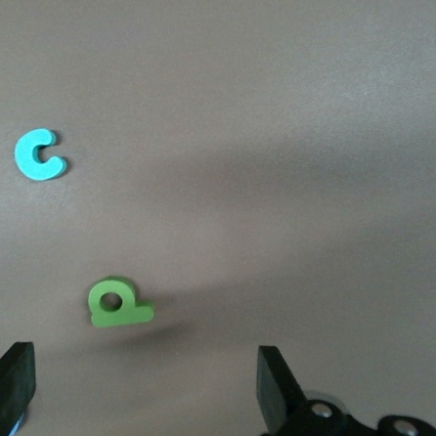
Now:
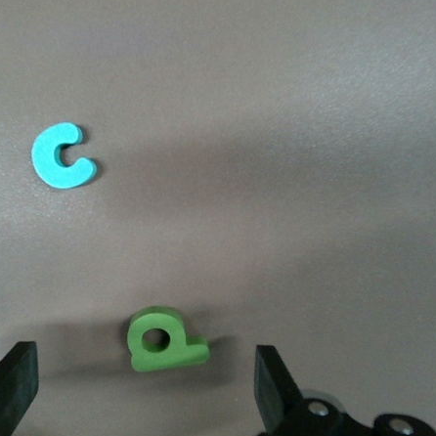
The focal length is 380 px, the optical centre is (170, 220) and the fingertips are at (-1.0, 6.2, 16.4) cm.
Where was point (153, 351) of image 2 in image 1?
[109, 310]
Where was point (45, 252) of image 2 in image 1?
[24, 231]
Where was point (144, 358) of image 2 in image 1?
[101, 316]
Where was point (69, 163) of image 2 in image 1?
[45, 160]
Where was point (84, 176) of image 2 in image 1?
[56, 171]
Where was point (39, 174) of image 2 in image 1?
[20, 168]
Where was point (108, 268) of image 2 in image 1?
[75, 244]
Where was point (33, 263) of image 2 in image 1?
[15, 240]
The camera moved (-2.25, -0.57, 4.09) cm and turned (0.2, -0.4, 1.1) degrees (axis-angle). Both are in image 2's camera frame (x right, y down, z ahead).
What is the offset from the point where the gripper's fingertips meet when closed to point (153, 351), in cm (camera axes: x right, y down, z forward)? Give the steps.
Match in image 1: (109, 310)
Lens distortion: small
Without the rotation = (109, 310) rotated by (-0.2, 0.4, -1.1) degrees = (113, 312)
Shift in x = 113 − 153 = -40 px
Pixels from centre = 113 − 170 = -57 px
Depth = (focal length × move right − pixels from centre × move ahead) ÷ shift = (380 × (-2.25) − (-57) × 4.09) ÷ (-40) = (-855 − (-233.13)) ÷ (-40) = -621.87 ÷ (-40) = 15.5 cm
Right of the camera = (x − centre x) × depth ÷ focal length = (153 − 170) × 15.5 ÷ 380 = -0.7 cm
Down from the camera = (y − centre y) × depth ÷ focal length = (351 − 220) × 15.5 ÷ 380 = 5.3 cm
From the fingertips = (right, down, depth) − fingertips = (-0.7, 5.3, 15.5) − (-1.0, 6.2, 16.4) = (0.3, -0.9, -0.9) cm
Would closing now pinch that exact spot? yes
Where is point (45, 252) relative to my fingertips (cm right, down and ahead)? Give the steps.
Match in image 1: (24, 231)
Lens distortion: small
Without the rotation = (24, 231) rotated by (-0.2, 0.4, -1.1) degrees = (27, 235)
Shift in x = 27 − 45 = -18 px
Pixels from centre = 27 − 170 = -143 px
Depth = (focal length × move right − pixels from centre × move ahead) ÷ shift = (380 × (-2.25) − (-143) × 4.09) ÷ (-18) = (-855 − (-584.87)) ÷ (-18) = -270.13 ÷ (-18) = 15.0 cm
Right of the camera = (x − centre x) × depth ÷ focal length = (45 − 170) × 15.0 ÷ 380 = -4.9 cm
Down from the camera = (y − centre y) × depth ÷ focal length = (252 − 220) × 15.0 ÷ 380 = 1.3 cm
From the fingertips = (right, down, depth) − fingertips = (-4.9, 1.3, 15.0) − (-1.0, 6.2, 16.4) = (-3.9, -4.9, -1.4) cm
Would closing now pinch that exact spot? no
